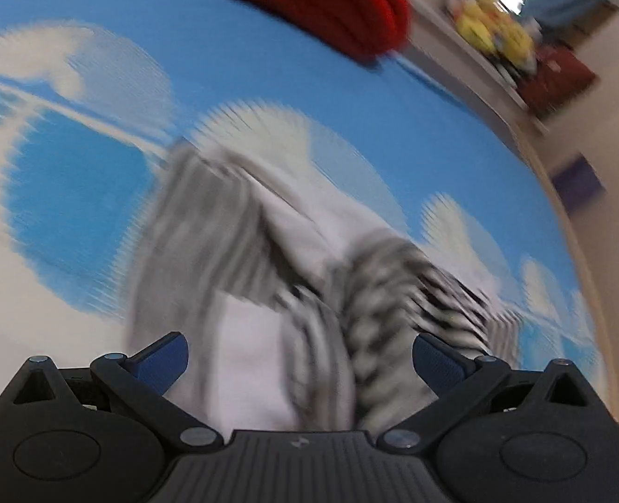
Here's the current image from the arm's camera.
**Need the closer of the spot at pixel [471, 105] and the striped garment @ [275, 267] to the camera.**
The striped garment @ [275, 267].

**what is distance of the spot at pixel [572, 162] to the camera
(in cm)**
That's 109.3 centimeters.

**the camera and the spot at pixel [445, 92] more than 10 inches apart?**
yes

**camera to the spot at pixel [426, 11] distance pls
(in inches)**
36.0 inches, roughly.

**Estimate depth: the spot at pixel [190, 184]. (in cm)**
26.3 centimeters or so.

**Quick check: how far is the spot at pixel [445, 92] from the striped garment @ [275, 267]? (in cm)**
84.3 centimeters

